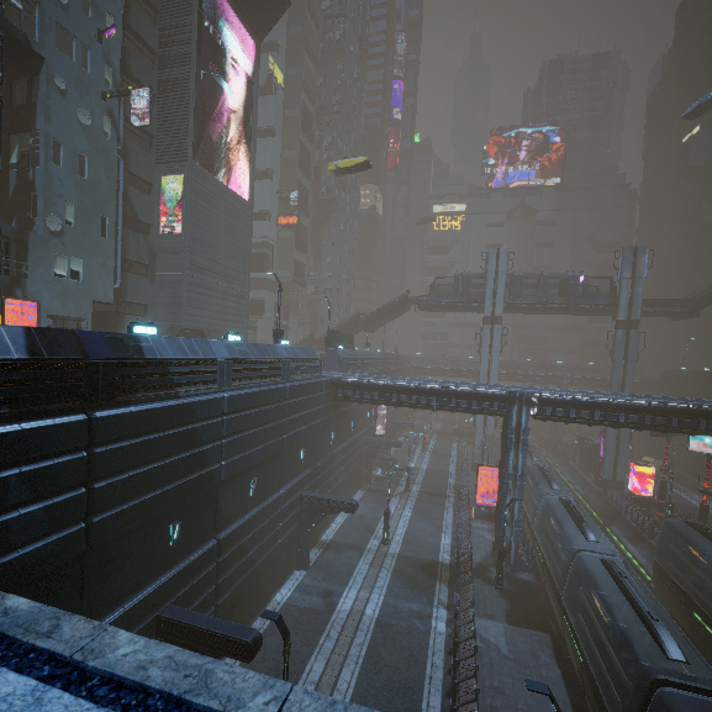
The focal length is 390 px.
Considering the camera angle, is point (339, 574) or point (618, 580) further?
point (339, 574)

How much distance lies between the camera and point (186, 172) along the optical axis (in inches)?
1152

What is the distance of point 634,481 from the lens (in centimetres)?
4892

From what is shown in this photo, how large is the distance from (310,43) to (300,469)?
68184 mm

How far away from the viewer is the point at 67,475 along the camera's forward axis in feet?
30.7

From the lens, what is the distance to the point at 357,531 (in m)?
30.3

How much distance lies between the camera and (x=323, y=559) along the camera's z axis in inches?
1015

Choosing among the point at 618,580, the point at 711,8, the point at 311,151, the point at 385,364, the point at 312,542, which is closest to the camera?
the point at 618,580

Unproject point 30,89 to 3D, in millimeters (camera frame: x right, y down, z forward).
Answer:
(-17240, -14035, 20895)

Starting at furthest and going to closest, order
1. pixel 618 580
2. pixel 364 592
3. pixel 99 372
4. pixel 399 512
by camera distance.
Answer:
pixel 399 512 → pixel 364 592 → pixel 618 580 → pixel 99 372

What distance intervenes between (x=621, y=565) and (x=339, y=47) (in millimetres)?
91379

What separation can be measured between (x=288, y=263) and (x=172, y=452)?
168ft

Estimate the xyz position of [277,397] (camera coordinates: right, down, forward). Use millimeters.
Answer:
(-4148, 2212, 20352)

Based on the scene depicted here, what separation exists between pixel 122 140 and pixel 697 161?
99.7 metres

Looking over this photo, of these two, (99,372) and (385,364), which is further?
(385,364)

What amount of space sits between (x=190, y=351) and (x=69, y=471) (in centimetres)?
612

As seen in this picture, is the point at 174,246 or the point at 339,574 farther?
the point at 174,246

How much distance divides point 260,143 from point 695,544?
64941 millimetres

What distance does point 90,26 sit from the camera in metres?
23.0

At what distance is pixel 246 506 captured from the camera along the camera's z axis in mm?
18240

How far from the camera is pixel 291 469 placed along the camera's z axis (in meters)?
23.2

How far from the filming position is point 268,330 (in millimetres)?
60090

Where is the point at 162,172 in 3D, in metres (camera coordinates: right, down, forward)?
(-14.69, -13.83, 29.95)
